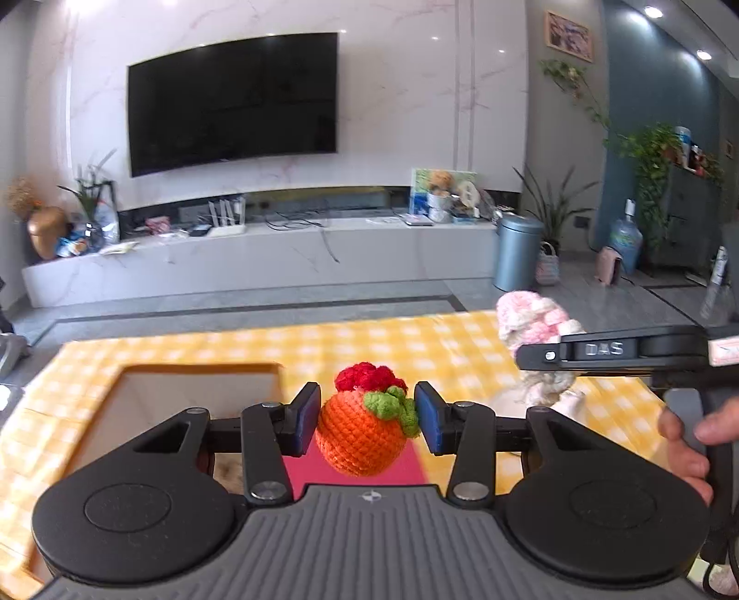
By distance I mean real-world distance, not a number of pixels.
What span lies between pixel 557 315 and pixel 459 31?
1.902 meters

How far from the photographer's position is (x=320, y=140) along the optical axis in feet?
4.863

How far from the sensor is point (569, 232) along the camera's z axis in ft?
6.641

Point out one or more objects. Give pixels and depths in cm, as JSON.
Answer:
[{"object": "table", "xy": [277, 346], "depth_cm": 54.6}]

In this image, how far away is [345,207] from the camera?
175.1 cm

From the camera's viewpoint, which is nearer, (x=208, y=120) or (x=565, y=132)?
(x=208, y=120)

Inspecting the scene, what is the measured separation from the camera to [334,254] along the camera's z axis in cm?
160.7

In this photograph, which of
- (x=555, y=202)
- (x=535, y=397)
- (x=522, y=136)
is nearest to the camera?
(x=535, y=397)

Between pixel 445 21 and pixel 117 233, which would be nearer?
pixel 445 21

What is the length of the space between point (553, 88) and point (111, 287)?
9.087 ft

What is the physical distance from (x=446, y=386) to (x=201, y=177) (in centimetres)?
164.9

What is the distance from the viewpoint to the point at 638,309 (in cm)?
149.7

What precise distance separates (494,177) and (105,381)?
196.3 centimetres

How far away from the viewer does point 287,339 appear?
0.569m

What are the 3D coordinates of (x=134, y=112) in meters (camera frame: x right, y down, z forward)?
(-1.190, -0.989, 1.217)

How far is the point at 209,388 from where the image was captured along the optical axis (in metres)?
0.342

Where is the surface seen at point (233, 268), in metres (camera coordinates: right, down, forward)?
(-0.658, -0.193, 1.554)

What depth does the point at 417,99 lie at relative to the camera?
1.530m
